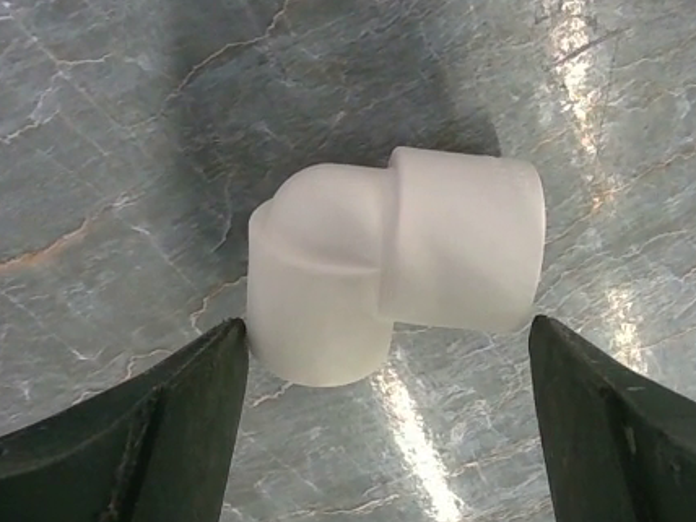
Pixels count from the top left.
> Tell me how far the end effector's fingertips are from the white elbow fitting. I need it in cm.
3.6 centimeters
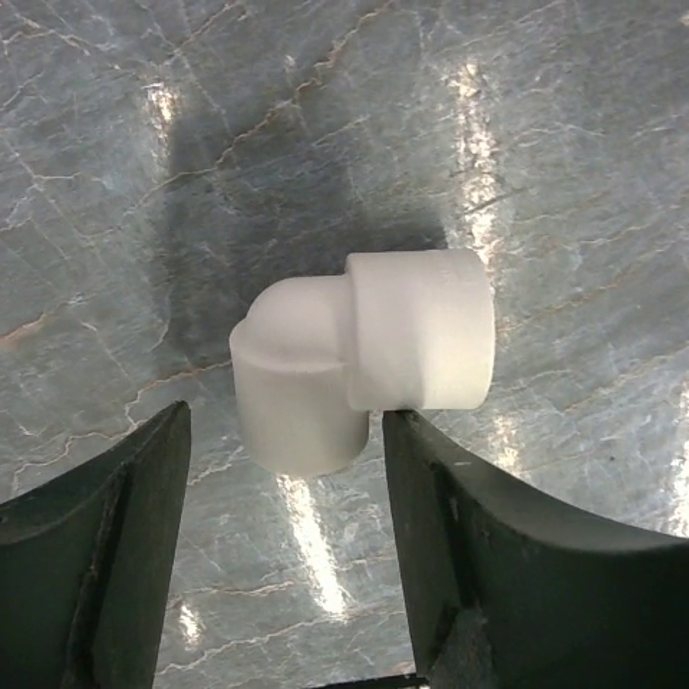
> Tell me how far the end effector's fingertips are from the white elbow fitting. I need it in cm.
4.5 centimeters
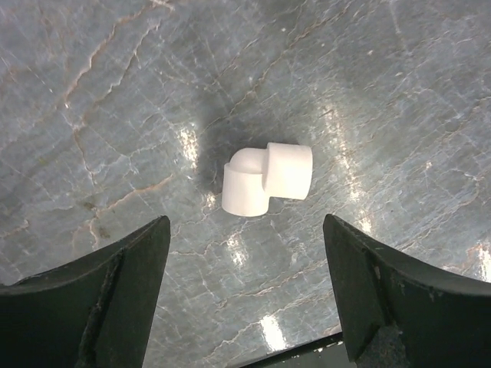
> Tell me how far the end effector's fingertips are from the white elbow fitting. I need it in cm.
5.5 centimeters
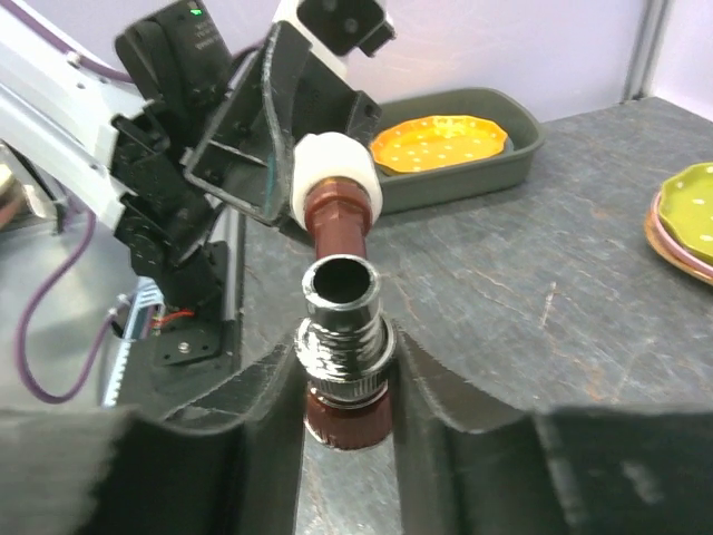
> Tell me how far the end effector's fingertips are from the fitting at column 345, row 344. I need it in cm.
4.2 centimeters
